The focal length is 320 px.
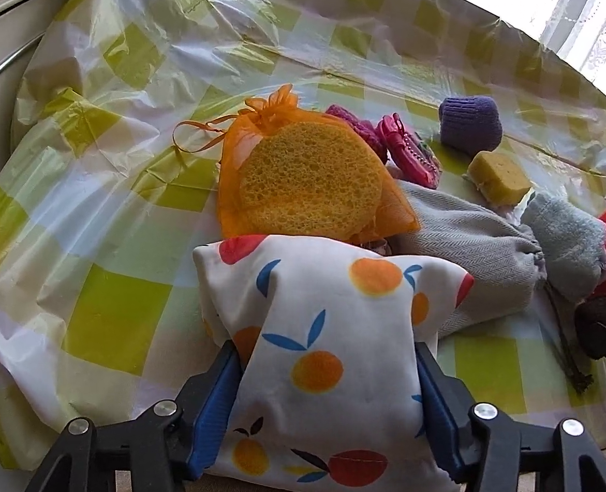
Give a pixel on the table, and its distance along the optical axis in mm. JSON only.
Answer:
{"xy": [123, 311], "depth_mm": 151}

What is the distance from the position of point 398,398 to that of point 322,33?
0.462 metres

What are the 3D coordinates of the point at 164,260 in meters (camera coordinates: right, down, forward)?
(-0.082, 0.008, 0.175)

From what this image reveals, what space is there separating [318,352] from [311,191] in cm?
9.3

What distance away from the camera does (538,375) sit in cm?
16.1

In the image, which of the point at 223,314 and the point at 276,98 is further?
the point at 276,98

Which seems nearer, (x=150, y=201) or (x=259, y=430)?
(x=259, y=430)

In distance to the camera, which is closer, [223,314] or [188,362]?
[223,314]

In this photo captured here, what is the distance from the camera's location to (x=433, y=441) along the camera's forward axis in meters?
0.072

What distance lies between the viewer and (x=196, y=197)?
207 mm

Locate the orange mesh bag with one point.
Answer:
(299,171)

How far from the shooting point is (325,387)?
8.6cm

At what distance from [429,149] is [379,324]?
20.0 centimetres

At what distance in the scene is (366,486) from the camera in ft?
0.264

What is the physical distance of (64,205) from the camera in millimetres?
153

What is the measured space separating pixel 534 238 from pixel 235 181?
208 mm

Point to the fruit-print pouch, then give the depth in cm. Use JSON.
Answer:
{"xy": [325, 352], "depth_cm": 8.9}

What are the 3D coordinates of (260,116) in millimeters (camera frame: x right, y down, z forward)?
(-27, -81, 186)

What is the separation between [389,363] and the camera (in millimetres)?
87

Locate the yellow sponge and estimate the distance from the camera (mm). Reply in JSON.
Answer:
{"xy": [501, 171], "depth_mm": 243}

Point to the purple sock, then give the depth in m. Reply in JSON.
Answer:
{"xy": [470, 124], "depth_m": 0.275}

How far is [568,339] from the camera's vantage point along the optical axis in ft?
0.598
